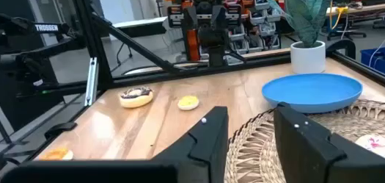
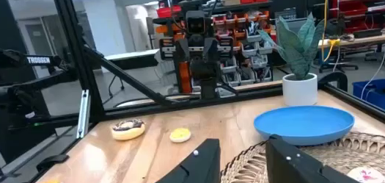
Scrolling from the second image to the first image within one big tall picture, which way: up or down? down
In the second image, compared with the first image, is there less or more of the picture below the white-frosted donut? less
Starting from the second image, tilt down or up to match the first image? down
